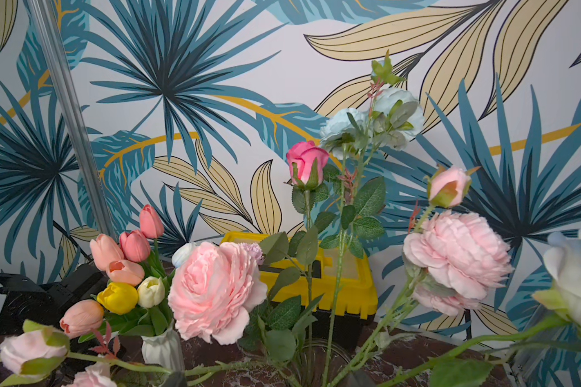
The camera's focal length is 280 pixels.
Q1. what's the real distance the pink carnation at column 219, row 288 to the leaf at column 458, row 376
Reply in plain English.
A1. The distance is about 19.0 centimetres.

Q2. Tell me the distance from the viewpoint to the leaf at column 458, row 376. Reply in plain English.
A2. 20.7 centimetres from the camera.

Q3. If I'm looking through this camera, how far away is the pink carnation at column 219, row 288? Reply in plain English.
A3. It's 19.4 centimetres away.

Q4. How wide should I open the fingers to get around the pink carnation at column 219, row 288? Reply in plain English.
A4. I'd put it at 7.3 centimetres.

